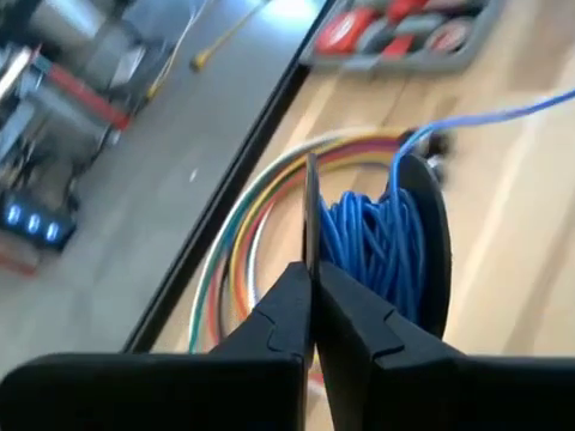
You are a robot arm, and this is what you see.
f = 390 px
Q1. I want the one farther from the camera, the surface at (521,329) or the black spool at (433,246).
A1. surface at (521,329)

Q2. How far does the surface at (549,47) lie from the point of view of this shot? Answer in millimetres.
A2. 336

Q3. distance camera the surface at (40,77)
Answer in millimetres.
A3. 2721

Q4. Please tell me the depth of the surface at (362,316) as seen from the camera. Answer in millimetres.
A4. 72

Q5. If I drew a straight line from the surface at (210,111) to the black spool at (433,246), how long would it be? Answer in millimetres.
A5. 2413

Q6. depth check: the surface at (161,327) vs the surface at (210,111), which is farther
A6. surface at (210,111)

